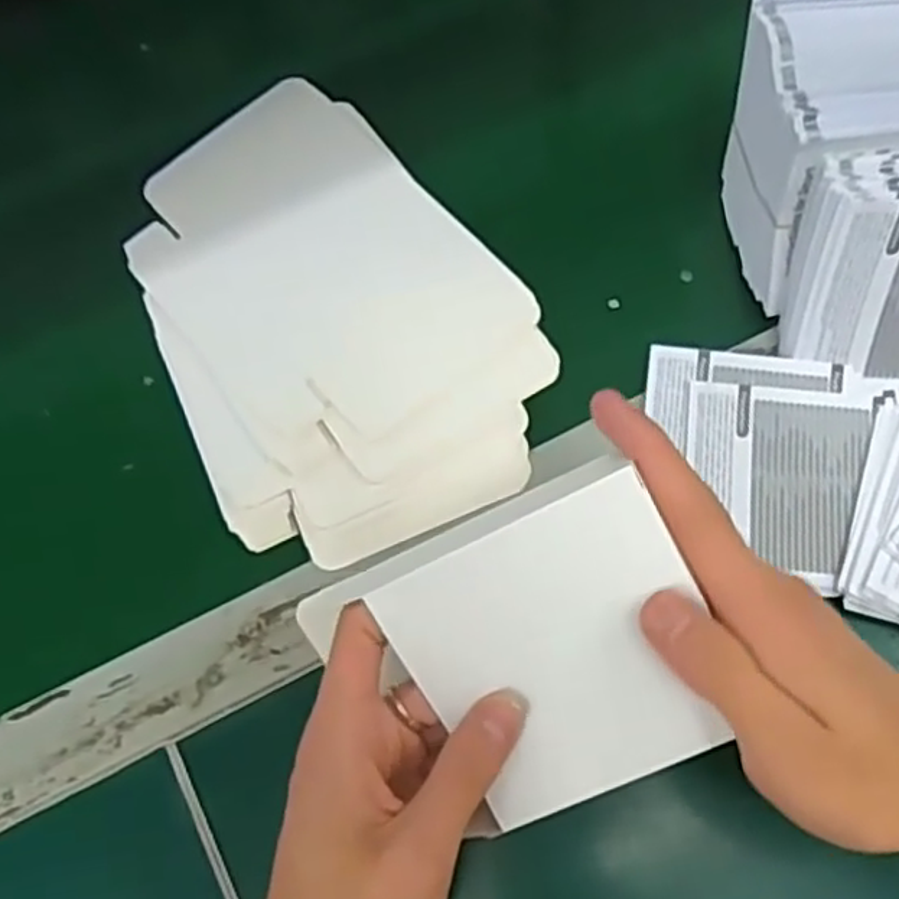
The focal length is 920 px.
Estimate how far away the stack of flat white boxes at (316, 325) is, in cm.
41.0
